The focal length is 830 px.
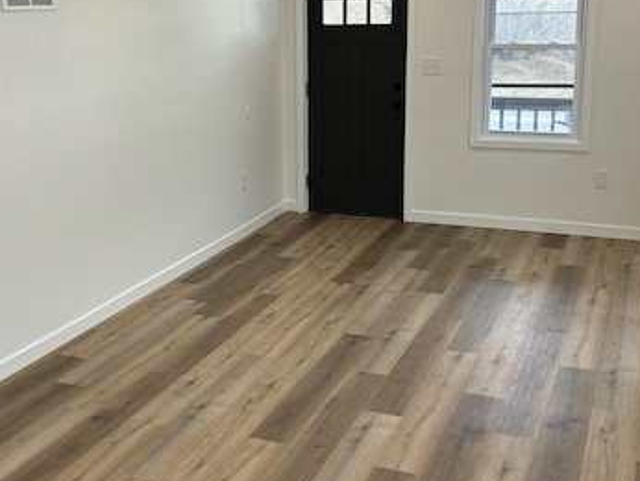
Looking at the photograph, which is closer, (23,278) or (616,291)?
(23,278)

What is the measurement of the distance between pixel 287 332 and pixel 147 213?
114 centimetres

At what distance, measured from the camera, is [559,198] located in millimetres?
6171

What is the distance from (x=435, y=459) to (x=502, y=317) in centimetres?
157

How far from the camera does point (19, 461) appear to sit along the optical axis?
3202 mm

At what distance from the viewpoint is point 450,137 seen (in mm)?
6318

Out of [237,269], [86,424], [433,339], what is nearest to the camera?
[86,424]

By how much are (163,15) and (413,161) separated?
2.45 meters

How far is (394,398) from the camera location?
12.2ft

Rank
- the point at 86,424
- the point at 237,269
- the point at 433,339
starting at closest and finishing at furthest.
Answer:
1. the point at 86,424
2. the point at 433,339
3. the point at 237,269

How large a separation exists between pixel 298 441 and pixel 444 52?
12.1 ft

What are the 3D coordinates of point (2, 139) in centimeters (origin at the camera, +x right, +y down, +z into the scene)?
(-145, -46, 369)

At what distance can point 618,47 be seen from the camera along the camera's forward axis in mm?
5715

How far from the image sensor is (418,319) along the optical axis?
464 cm

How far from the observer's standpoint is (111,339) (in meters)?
4.35

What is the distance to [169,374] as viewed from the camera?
13.0 feet

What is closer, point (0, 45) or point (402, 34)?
point (0, 45)

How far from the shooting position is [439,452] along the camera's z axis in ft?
10.8

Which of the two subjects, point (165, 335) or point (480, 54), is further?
point (480, 54)

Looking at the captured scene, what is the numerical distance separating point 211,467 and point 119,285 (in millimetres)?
1781

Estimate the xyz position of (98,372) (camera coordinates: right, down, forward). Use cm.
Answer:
(-106, 63, 397)

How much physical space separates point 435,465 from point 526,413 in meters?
0.60

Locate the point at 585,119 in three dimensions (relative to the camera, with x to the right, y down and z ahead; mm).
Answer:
(1856, -857, 5911)
